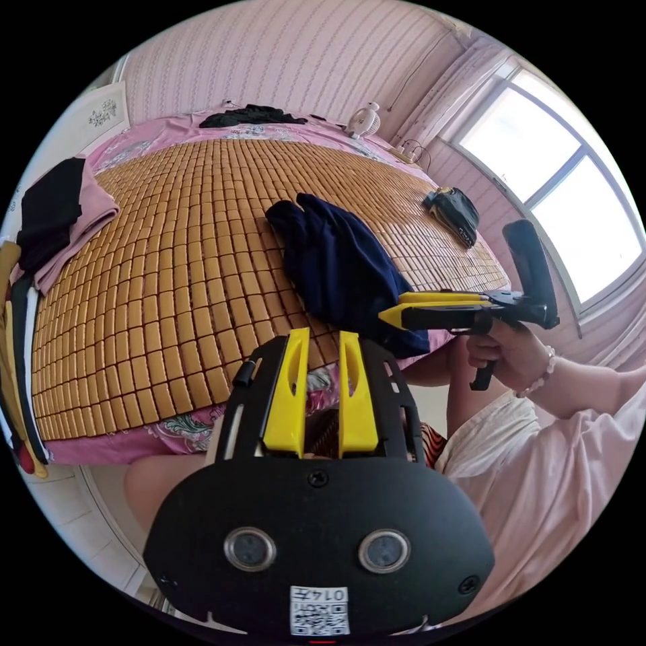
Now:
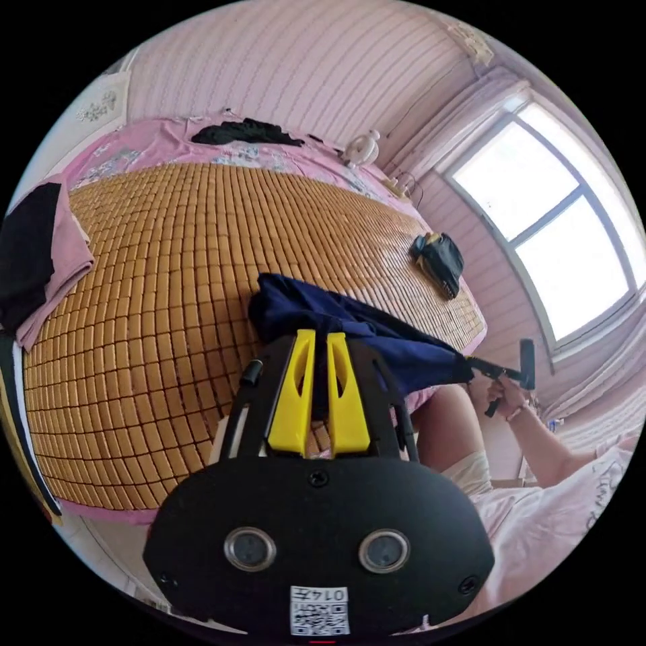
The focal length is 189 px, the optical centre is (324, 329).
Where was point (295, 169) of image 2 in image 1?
[301, 139]
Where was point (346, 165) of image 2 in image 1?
[351, 136]
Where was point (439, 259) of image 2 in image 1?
[451, 206]
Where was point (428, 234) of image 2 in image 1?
[439, 189]
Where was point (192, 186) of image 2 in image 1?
[206, 154]
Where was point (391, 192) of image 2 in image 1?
[399, 158]
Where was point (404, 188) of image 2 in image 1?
[411, 154]
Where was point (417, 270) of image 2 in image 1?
[431, 218]
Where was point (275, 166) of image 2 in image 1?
[281, 137]
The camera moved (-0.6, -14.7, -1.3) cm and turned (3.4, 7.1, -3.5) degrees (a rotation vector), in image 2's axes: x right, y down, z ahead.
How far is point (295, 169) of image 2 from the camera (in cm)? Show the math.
In image 1: (301, 139)
Lens distortion: too large to triangulate
Depth by eye ≈ 65.3 cm
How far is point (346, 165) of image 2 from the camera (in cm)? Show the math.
In image 1: (351, 136)
Lens distortion: too large to triangulate
Depth by eye ≈ 97.9 cm
